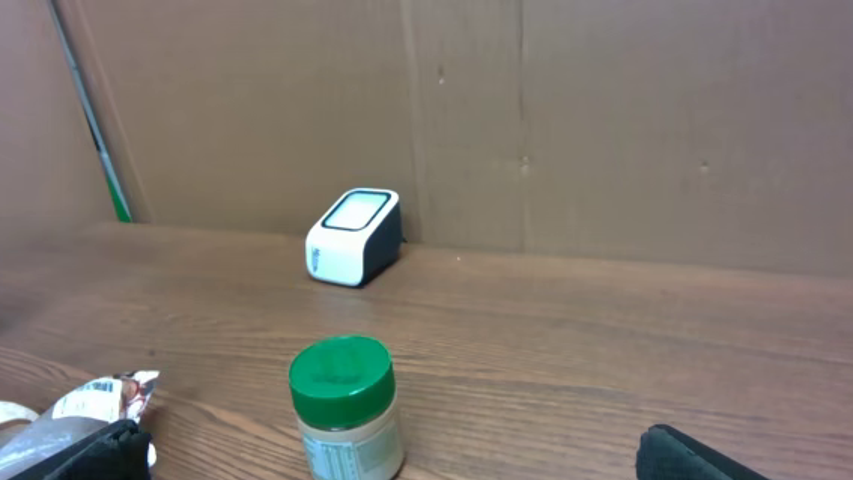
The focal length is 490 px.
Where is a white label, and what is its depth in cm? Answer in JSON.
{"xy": [94, 401], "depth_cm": 34.4}
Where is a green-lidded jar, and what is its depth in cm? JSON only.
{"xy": [340, 370], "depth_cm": 30.4}
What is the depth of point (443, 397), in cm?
39.9
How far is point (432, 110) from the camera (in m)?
0.625
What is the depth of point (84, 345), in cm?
53.8
